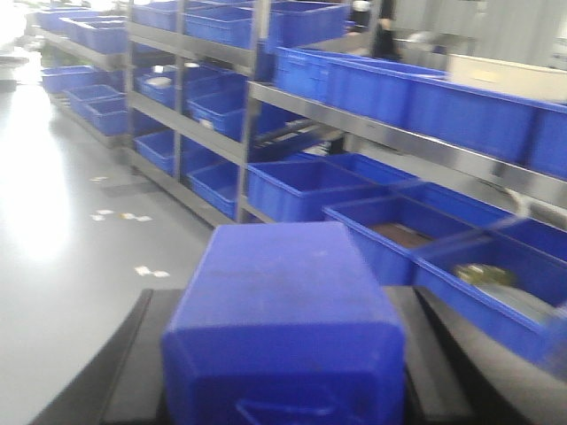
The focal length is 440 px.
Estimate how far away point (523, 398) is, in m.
0.07
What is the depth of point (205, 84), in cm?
236.0
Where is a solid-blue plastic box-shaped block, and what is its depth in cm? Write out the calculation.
Location: (284, 334)
Endpoints: (169, 323), (400, 323)
Apparent size = 400 - 169 = 231 px
Real size ~ 4.0 cm
Depth = focal length * real size / apparent size = 440 * 4.0 / 231 = 7.6 cm
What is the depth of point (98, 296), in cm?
171.0
